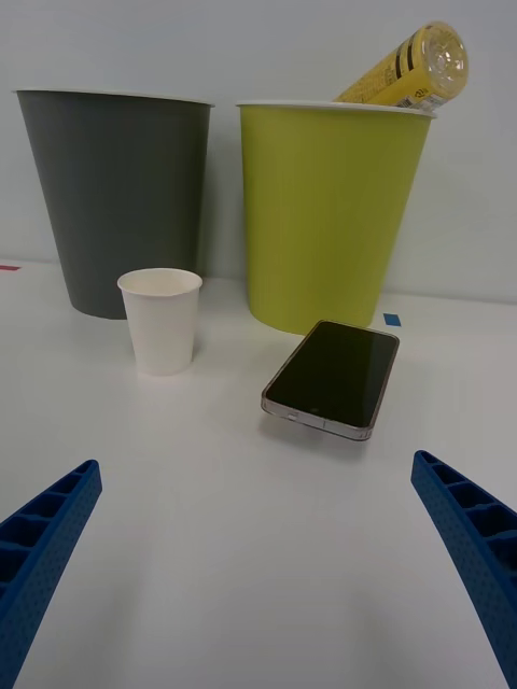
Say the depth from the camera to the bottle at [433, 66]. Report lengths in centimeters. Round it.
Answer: 35 centimeters
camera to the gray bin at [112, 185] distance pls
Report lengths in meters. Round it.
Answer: 0.40 meters
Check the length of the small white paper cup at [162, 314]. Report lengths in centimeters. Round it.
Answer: 10 centimeters
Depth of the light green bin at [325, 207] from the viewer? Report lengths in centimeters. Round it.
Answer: 40 centimeters
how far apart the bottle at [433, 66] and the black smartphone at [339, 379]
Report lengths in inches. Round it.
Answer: 11 inches
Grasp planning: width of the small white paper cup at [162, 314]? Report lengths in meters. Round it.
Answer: 0.06 meters
